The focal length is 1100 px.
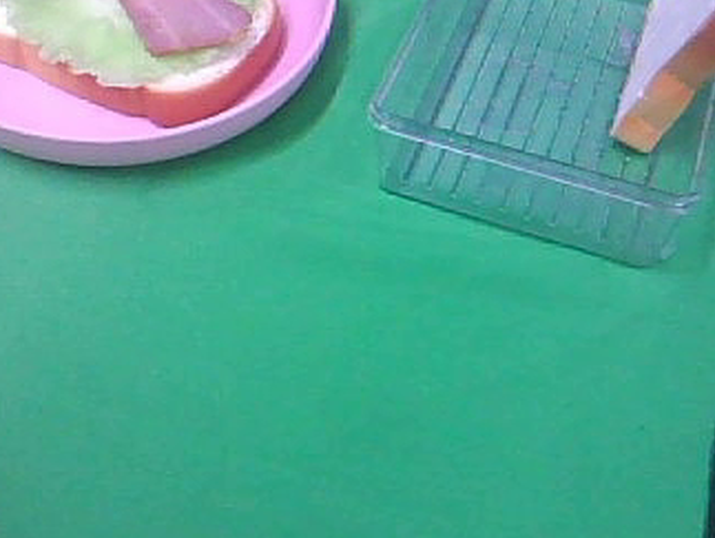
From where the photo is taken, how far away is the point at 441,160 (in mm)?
468

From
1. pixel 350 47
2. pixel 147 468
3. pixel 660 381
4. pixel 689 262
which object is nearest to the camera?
pixel 147 468

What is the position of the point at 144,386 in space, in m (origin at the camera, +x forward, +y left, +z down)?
(0.411, 0.079, 0.043)

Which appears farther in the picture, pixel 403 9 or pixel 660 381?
pixel 403 9

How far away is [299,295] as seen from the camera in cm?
44.0

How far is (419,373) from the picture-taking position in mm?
420

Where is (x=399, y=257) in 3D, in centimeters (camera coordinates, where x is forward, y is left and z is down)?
(45.4, -1.7, -0.5)

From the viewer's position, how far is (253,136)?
1.620 ft

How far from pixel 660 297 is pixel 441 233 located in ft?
0.299

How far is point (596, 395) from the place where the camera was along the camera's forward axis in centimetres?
41.9

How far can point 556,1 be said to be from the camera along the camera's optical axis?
1.858ft

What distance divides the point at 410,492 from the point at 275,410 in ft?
0.189

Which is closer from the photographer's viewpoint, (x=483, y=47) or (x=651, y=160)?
(x=651, y=160)

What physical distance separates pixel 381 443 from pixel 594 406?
81 millimetres

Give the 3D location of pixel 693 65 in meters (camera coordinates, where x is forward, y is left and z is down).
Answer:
(0.457, -0.138, -0.084)

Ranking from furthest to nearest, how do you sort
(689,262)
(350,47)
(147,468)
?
(350,47), (689,262), (147,468)

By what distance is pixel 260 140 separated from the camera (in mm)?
492

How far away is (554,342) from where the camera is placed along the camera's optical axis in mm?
433

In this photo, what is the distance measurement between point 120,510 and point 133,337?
0.070 m

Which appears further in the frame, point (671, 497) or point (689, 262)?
point (689, 262)

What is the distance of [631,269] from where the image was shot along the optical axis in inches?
18.05

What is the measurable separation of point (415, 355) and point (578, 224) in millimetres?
94

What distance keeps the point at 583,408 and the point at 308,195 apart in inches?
5.71
